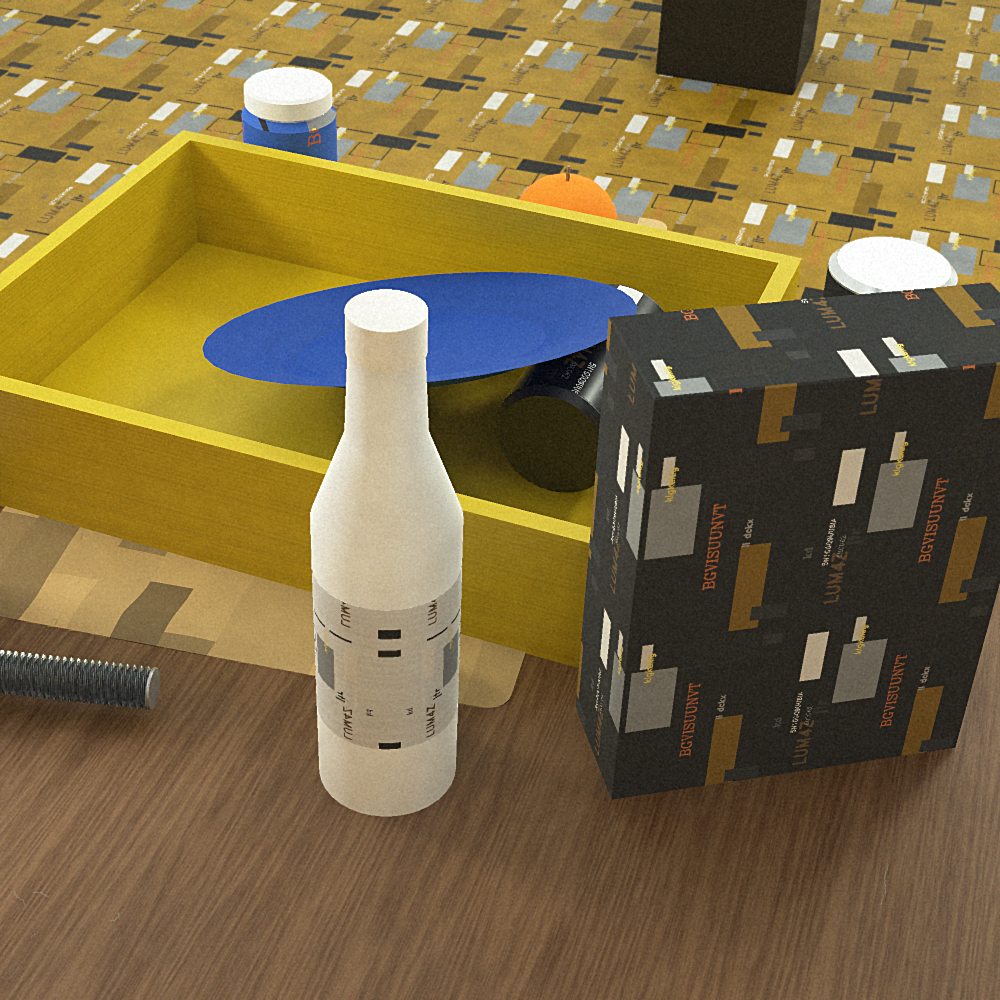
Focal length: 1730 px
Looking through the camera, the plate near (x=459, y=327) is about 96.1 centimeters away.
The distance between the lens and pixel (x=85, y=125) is 284.4 centimeters.
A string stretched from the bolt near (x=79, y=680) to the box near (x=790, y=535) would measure 32.0 centimeters.
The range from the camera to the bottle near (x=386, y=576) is 66.0 centimeters.
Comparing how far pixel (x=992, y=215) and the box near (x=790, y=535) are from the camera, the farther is pixel (x=992, y=215).
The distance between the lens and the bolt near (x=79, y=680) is 76.9 centimeters.
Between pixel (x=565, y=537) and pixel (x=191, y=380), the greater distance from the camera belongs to pixel (x=191, y=380).
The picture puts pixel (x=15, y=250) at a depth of 250.2 centimeters.
